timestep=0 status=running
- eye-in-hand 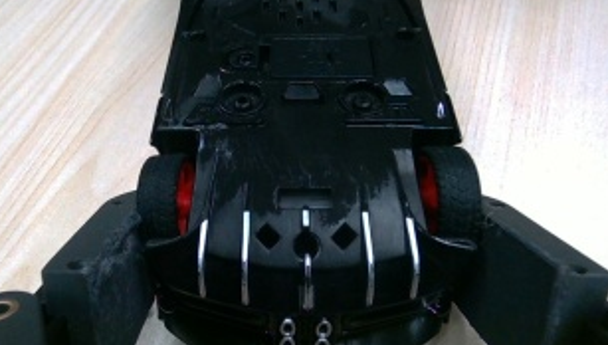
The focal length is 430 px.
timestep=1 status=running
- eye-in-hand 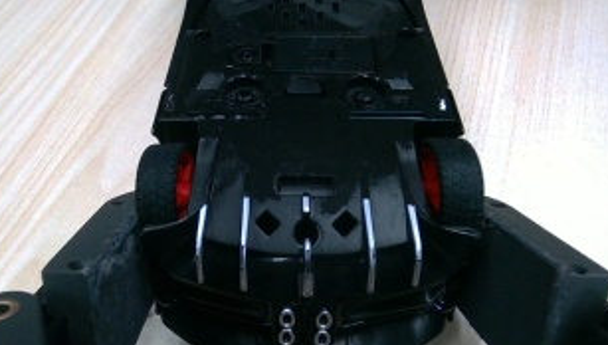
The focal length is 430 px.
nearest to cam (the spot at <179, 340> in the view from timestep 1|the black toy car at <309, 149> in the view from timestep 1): The black toy car at <309, 149> in the view from timestep 1
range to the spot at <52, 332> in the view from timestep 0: 56 millimeters
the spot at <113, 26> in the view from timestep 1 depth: 174 millimeters
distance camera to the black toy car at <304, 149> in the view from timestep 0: 80 millimeters
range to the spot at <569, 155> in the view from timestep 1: 130 millimeters
